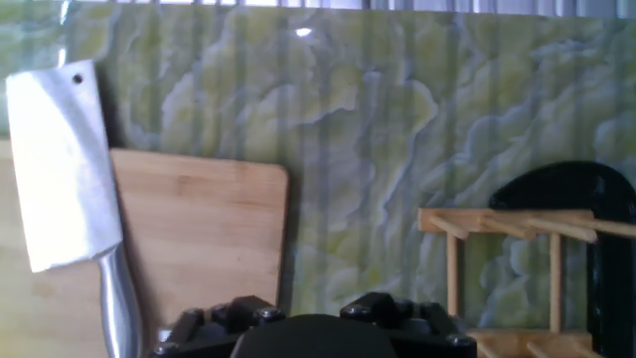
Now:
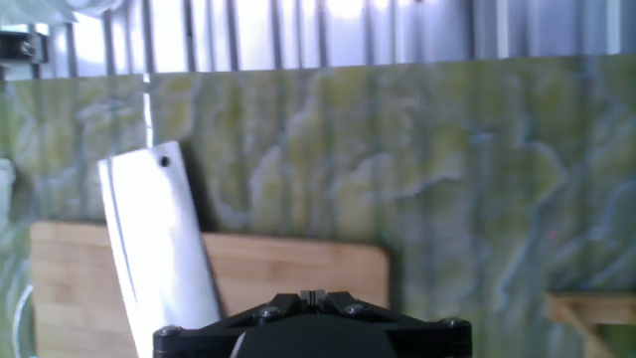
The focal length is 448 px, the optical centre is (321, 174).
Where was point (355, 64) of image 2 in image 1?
[268, 4]
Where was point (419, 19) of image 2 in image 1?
out of view
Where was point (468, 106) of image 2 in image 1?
[362, 48]
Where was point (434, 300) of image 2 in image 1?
[327, 217]
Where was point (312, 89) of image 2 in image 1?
[228, 23]
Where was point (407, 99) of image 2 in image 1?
[311, 39]
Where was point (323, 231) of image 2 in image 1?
[230, 153]
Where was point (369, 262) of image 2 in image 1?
[271, 179]
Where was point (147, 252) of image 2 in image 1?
[51, 165]
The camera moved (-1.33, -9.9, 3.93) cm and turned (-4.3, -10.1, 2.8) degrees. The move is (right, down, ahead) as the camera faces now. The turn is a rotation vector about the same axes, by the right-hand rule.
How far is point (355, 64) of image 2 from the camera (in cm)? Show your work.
Same point in image 1: (268, 4)
Lens distortion: small
With the camera's turn undone = (268, 4) rotated by (4.3, 10.1, -2.8) degrees = (338, -33)
Disparity in y = -33 - 64 = -97 px
Pixels from centre = -33 - 174 = -207 px
Depth = (focal length × move down - pixels from centre × move ahead) / disparity = (448 × (-9.9) - (-207) × 3.93) / (-97) = (-4435.2 - (-813.51)) / (-97) = -3621.69 / (-97) = 37.3 cm
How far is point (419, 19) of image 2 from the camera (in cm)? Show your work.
Same point in image 1: out of view, so can't triangulate
Estimated depth ≈ 36.5 cm
